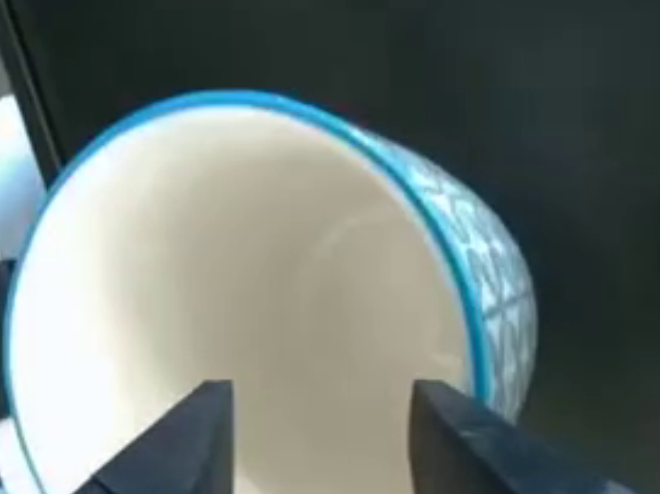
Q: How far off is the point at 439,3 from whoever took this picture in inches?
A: 8.7
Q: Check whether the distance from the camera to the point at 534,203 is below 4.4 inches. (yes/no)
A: No
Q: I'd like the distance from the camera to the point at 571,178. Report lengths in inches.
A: 8.2
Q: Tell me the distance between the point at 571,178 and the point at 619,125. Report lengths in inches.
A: 0.7
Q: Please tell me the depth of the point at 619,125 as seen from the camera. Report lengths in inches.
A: 8.0
